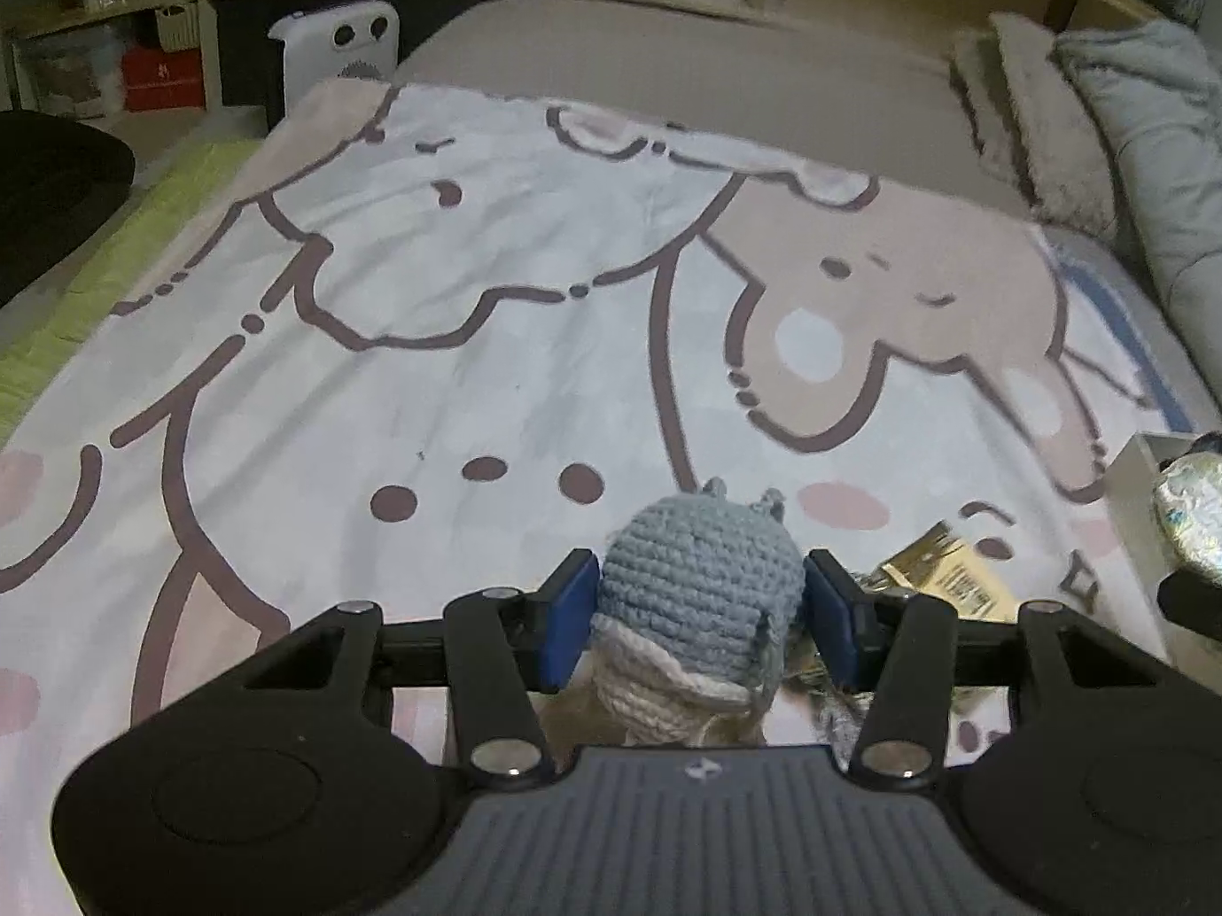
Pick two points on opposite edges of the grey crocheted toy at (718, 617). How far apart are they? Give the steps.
True span: about 3.9 cm
Opposite edges: (599, 597), (789, 630)
Apparent span = sqrt((789 - 599)^2 + (630 - 597)^2) = 193 px
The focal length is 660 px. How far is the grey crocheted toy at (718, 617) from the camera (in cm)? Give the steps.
Distance from the camera = focal length * true span / apparent span = 660 * 3.9 / 193 = 13.3 cm
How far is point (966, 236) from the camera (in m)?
0.535
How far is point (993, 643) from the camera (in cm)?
9.1
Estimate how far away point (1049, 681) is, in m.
0.071
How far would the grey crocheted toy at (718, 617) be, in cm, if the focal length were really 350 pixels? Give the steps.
Distance from the camera = focal length * true span / apparent span = 350 * 3.9 / 193 = 7.1 cm
